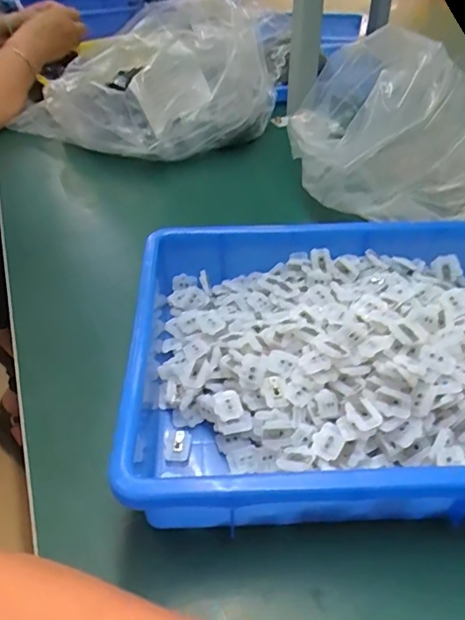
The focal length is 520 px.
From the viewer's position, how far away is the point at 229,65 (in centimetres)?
63.7

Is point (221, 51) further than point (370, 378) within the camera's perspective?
Yes

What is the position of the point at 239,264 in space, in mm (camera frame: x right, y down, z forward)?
(6, -40, 457)

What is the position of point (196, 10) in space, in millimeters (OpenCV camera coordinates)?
(-56, -462, 788)

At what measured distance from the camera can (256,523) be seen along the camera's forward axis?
0.991 feet

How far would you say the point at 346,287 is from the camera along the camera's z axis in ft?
1.373

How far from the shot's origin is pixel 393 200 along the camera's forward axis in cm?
56.7

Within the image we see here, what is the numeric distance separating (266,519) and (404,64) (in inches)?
16.67

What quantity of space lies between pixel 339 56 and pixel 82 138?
363 mm

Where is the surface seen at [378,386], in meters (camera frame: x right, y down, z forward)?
(0.089, 0.046, 0.316)

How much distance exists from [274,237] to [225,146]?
1.013ft

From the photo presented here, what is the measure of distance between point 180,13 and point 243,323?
0.628 m

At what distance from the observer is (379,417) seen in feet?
1.000

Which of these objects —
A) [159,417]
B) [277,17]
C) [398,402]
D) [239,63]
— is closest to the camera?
[398,402]

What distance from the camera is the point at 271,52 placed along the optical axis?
34.64 inches

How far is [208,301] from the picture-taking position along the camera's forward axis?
0.445 metres

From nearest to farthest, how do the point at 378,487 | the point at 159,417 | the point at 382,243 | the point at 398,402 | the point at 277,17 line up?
1. the point at 378,487
2. the point at 398,402
3. the point at 159,417
4. the point at 382,243
5. the point at 277,17

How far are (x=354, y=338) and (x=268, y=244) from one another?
141 millimetres

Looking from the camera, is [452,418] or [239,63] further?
[239,63]

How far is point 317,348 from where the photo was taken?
337 millimetres

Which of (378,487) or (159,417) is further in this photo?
(159,417)

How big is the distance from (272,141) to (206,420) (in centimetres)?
48.3

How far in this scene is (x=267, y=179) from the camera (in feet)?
2.347
